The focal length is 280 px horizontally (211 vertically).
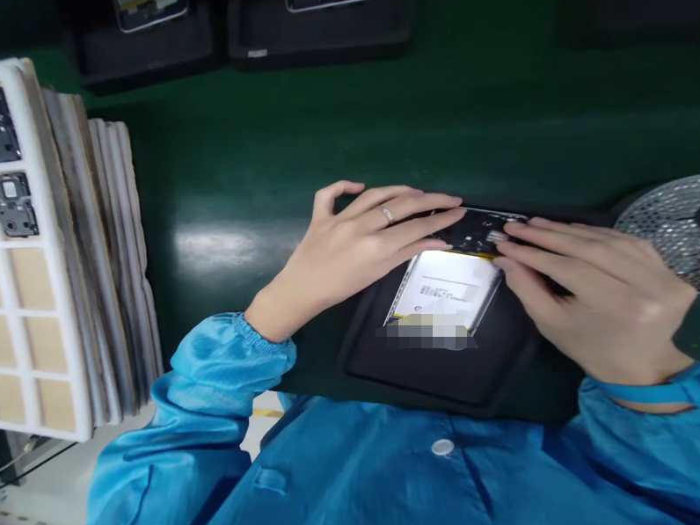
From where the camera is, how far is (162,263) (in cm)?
30.1

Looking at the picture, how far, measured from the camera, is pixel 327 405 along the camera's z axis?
300 millimetres

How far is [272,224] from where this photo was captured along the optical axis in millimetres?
289

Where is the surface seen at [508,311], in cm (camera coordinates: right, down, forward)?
(13.2, 5.8, 28.3)

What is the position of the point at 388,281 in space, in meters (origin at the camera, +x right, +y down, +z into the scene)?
(0.033, 0.024, 0.279)

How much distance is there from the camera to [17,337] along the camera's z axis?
0.196 m

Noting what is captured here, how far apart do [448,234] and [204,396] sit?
0.288 m

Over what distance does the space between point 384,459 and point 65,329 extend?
1.044 ft

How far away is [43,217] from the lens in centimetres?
18.4

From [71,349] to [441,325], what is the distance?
0.343 m

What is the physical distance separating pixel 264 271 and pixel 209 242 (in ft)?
0.243

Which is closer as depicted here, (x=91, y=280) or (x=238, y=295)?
(x=91, y=280)

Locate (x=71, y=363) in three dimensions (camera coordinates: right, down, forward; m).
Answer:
(-0.251, 0.121, 0.196)

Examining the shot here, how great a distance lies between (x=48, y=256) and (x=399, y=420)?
38.7cm

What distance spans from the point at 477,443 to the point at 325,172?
346 millimetres

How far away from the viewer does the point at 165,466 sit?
183 mm

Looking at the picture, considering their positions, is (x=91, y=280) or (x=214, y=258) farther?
(x=214, y=258)

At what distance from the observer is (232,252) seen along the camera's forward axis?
0.951 ft

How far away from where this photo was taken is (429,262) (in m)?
0.280

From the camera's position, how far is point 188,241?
290 mm
